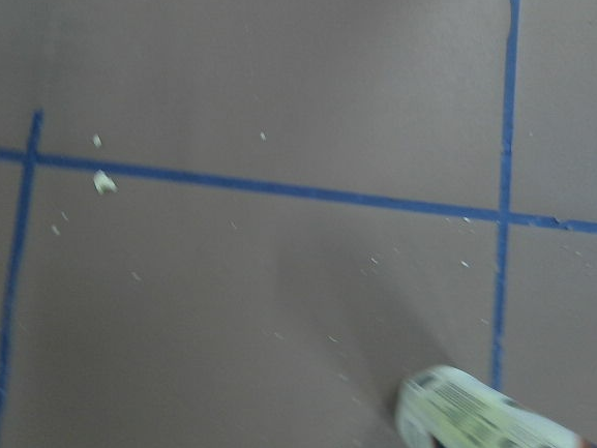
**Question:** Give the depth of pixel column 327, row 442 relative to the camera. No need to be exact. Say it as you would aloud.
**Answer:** sixteen inches

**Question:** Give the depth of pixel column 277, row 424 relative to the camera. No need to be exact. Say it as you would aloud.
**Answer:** sixteen inches

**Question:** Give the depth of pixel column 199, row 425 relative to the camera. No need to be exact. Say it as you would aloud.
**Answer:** fifteen inches

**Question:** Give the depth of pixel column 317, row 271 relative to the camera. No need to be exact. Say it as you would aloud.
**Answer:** sixteen inches

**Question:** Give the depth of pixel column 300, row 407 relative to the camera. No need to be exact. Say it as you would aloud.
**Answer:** sixteen inches

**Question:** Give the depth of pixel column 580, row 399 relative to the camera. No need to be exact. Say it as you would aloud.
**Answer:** sixteen inches

